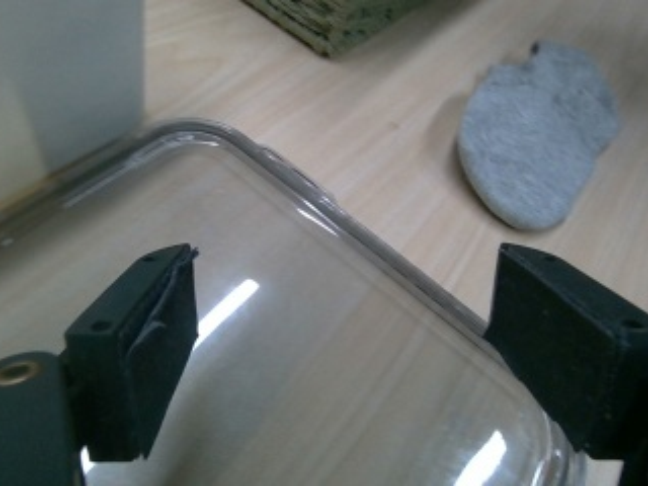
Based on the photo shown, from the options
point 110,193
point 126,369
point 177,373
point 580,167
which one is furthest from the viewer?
point 580,167

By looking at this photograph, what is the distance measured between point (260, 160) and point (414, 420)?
11.7 cm

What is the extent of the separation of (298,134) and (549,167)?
12.9 cm

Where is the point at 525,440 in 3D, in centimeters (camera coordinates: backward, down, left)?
(-15.3, 6.8, -6.9)

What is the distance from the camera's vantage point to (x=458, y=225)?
20.1 centimetres

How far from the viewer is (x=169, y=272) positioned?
8.5 centimetres

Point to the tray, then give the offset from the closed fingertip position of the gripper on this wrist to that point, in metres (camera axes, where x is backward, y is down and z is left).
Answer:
[298, 203], offset (-0.068, -0.024, 0.015)

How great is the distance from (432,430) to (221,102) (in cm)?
16.3

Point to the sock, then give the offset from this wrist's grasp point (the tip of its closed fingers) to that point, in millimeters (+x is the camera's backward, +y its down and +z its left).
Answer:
[537,138], offset (-122, -62, -108)

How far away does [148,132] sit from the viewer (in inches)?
7.01

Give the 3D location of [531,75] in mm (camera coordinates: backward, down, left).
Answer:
(-257, -96, -119)

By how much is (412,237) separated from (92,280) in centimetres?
12.5

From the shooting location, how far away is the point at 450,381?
0.519 ft

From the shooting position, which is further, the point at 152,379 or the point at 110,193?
the point at 110,193

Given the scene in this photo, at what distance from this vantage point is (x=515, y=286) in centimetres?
9.2

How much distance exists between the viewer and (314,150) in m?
0.202

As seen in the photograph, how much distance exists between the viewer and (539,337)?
0.283ft

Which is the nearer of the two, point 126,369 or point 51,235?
point 126,369

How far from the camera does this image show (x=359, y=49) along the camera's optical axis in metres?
0.253
